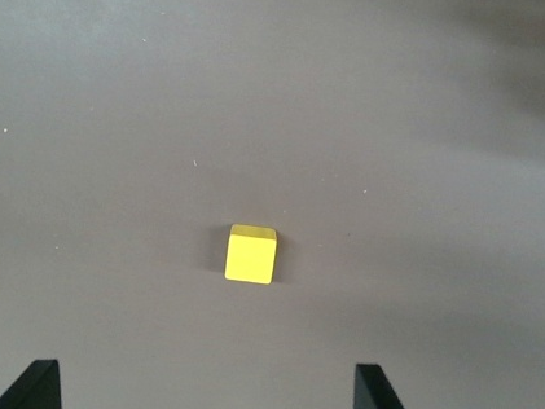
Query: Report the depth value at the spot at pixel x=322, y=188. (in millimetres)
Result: I'd say 556 millimetres.
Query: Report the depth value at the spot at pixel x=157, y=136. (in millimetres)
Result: I'd say 546 millimetres.
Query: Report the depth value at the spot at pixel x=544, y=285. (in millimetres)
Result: I'd say 577 millimetres.
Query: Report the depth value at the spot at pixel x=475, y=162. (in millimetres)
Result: I'd say 547 millimetres.
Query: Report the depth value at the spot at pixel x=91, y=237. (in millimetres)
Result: I'd say 573 millimetres.
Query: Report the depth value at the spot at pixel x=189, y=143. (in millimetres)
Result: I'd say 547 millimetres.
